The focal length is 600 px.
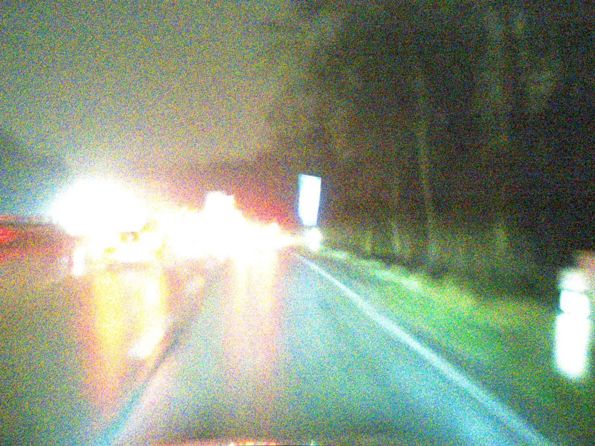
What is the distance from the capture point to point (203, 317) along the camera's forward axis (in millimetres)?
8846

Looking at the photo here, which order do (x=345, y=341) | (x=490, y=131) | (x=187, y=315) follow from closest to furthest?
(x=345, y=341), (x=187, y=315), (x=490, y=131)

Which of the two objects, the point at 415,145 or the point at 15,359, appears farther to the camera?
the point at 415,145

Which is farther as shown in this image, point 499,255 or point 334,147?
point 334,147

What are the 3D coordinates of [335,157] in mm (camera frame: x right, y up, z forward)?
(2056, 3393, 32864)

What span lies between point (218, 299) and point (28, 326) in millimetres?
3739

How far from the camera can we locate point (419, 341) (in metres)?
7.50

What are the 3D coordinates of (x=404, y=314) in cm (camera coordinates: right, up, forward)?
(168, -137, 948)

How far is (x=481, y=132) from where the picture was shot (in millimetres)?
20990

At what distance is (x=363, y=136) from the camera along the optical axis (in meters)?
36.4

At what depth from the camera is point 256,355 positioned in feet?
21.7

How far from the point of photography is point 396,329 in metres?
8.17

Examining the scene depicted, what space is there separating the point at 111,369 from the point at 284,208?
27.5 m

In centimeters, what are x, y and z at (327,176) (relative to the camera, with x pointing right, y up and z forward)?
(164, 245, 3296)

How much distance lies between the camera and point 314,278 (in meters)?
33.1

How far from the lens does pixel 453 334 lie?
309 inches

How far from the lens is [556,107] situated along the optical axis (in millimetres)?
25754

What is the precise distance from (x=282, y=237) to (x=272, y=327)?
2488 cm

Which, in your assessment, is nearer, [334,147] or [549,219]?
[549,219]

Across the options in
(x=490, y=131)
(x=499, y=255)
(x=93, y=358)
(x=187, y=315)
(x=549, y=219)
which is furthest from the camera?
(x=549, y=219)

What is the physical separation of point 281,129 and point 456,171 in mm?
14180

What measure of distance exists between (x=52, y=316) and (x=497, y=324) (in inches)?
253

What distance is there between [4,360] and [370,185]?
31123mm
